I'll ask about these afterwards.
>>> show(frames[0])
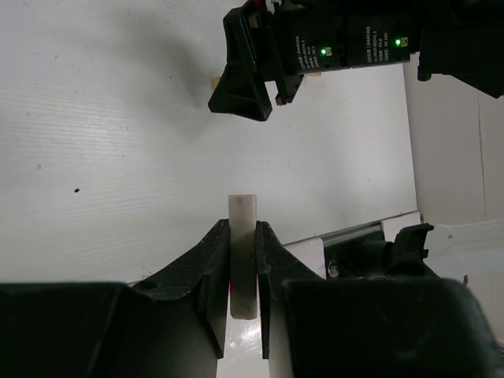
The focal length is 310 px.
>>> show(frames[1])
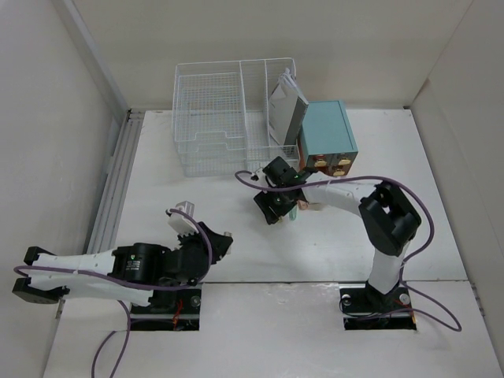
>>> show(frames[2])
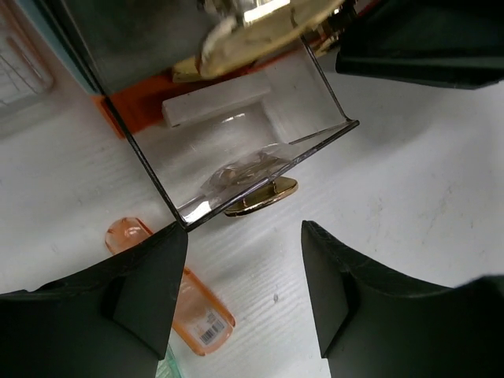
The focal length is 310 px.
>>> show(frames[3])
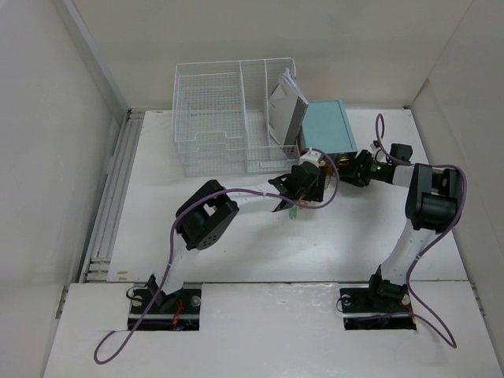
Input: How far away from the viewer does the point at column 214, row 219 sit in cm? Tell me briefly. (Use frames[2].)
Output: Looks like 17.6 centimeters.
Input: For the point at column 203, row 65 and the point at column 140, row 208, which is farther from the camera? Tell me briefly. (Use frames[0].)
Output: The point at column 203, row 65 is farther.
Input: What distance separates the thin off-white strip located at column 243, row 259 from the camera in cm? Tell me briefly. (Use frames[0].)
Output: About 13.2 centimeters from the camera.
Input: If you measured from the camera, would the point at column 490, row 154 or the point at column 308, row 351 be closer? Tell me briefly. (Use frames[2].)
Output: It looks like the point at column 308, row 351 is nearer.
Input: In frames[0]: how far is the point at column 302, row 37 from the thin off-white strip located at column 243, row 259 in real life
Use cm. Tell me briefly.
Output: Roughly 21.0 centimeters.
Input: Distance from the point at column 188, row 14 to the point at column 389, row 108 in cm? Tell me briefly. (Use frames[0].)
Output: Straight line: 51.1 centimeters.
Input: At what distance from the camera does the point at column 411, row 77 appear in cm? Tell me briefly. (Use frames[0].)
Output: That's 76.0 centimeters.
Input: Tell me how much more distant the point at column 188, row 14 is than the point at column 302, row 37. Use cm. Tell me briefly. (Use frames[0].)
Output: I'd say 10.5 centimeters.
